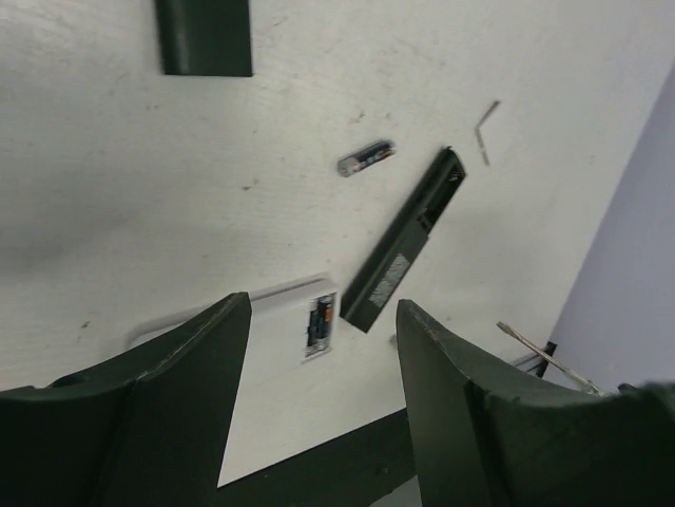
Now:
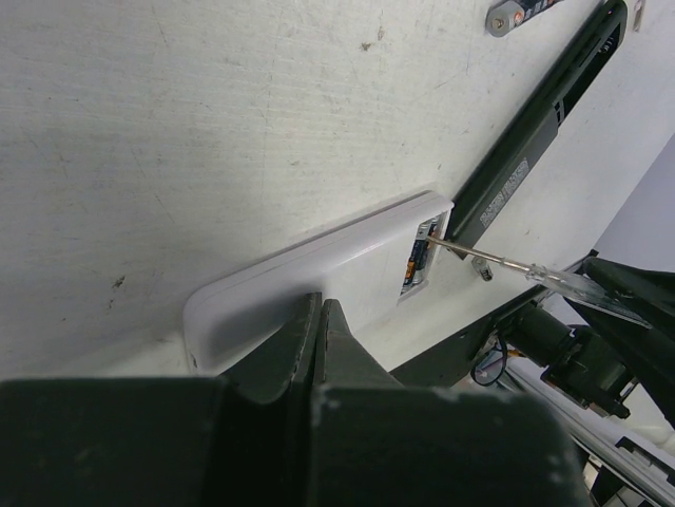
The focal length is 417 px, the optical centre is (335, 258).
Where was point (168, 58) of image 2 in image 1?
[121, 200]
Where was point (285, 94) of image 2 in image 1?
[193, 216]
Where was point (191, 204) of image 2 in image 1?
[134, 278]
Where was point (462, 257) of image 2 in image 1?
[365, 331]
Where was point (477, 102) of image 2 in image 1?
[348, 217]
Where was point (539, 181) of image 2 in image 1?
[440, 274]
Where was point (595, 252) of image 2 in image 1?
[553, 345]
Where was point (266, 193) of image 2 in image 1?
[185, 274]
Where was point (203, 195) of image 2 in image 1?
[142, 273]
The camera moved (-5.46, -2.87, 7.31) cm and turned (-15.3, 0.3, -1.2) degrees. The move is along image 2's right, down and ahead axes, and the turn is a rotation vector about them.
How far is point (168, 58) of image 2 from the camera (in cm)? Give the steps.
In image 1: (121, 200)
Lens distortion: small
Without the rotation = (121, 200) rotated by (15.3, -0.3, 1.2) degrees = (104, 74)
Parallax in x = 104 - 168 = -64 px
Pixels from centre = 104 - 335 = -231 px
Depth = (focal length × move right - pixels from centre × move ahead) / parallax = (417 × (-5.46) - (-231) × 7.31) / (-64) = (-2276.82 - (-1688.61)) / (-64) = -588.21 / (-64) = 9.2 cm
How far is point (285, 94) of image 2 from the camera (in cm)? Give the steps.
In image 1: (193, 216)
Lens distortion: small
Without the rotation = (193, 216) rotated by (15.3, -0.3, 1.2) degrees = (183, 94)
Parallax in x = 183 - 285 = -102 px
Pixels from centre = 183 - 335 = -152 px
Depth = (focal length × move right - pixels from centre × move ahead) / parallax = (417 × (-5.46) - (-152) × 7.31) / (-102) = (-2276.82 - (-1111.12)) / (-102) = -1165.7 / (-102) = 11.4 cm
